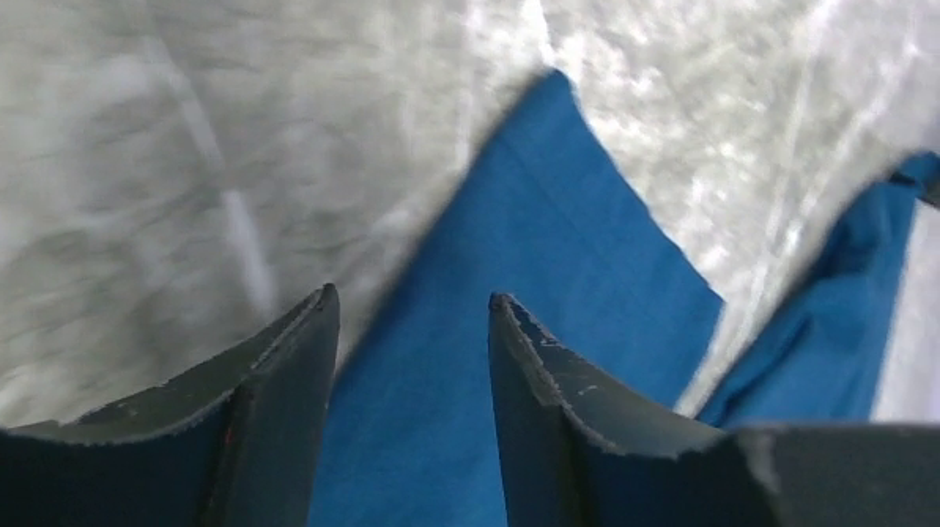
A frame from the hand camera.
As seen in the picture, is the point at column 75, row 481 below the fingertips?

Yes.

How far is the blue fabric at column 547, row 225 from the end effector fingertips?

The straight-line distance between the gripper tips and the blue fabric at column 547, row 225 is 2.4 inches.

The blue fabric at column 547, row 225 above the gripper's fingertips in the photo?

Yes.

